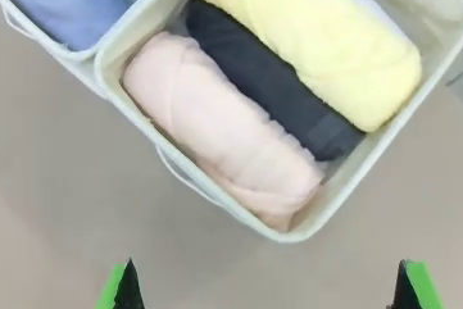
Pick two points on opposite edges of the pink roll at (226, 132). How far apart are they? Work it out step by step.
Actual size ≈ 20.2 cm
Opposite edges: (141, 49), (301, 206)
Size in the image = √((301 - 141)² + (206 - 49)²) = 224 px
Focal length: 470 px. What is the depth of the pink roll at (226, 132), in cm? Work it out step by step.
Depth = focal length · actual size / size in the image = 470 · 20.2 / 224 = 42.4 cm
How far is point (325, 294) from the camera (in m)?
0.48
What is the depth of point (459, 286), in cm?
49.2
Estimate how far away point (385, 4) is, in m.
0.46
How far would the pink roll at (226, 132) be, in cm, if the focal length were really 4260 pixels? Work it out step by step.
Depth = focal length · actual size / size in the image = 4260 · 20.2 / 224 = 384.2 cm
